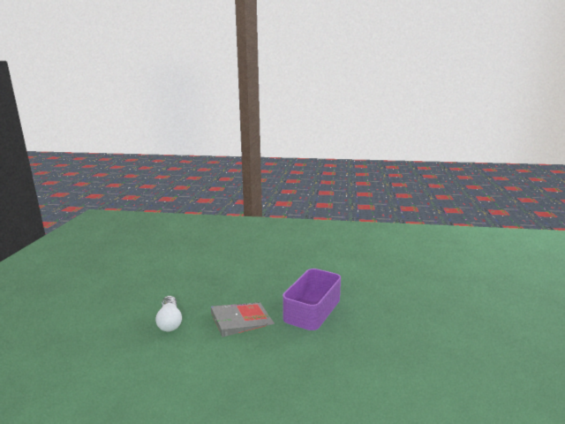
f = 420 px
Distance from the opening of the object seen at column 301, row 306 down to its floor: 3 centimetres
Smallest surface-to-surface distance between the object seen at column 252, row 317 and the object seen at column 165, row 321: 4 centimetres
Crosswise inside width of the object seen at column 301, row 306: 4 centimetres
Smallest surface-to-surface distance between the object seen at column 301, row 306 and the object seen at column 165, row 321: 11 centimetres
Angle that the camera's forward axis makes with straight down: 70 deg
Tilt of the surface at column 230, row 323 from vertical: 80 deg
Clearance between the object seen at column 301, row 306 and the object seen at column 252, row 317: 1 centimetre
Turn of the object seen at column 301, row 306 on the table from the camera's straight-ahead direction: 29 deg
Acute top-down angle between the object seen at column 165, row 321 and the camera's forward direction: 13 deg
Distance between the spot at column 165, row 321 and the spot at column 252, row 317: 10 centimetres
